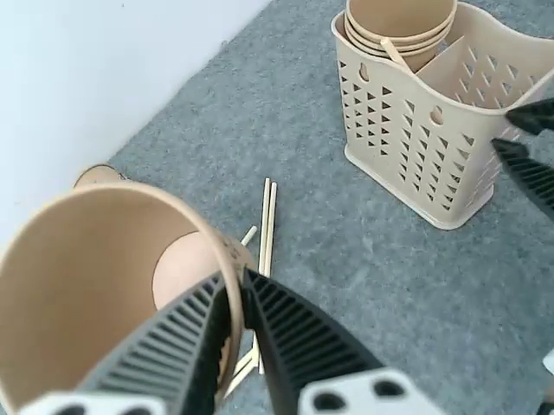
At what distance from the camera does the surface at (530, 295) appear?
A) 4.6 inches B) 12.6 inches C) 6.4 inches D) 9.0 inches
B
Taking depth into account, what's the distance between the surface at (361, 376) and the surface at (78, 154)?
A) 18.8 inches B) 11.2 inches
A
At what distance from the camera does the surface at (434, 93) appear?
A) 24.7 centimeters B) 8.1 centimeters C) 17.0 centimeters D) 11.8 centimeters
A
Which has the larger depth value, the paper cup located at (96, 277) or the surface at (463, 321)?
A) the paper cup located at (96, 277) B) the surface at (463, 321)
B
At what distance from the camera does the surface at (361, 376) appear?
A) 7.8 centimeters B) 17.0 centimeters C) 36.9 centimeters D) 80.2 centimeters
A
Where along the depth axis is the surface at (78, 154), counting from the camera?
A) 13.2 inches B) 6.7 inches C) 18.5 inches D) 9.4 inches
C
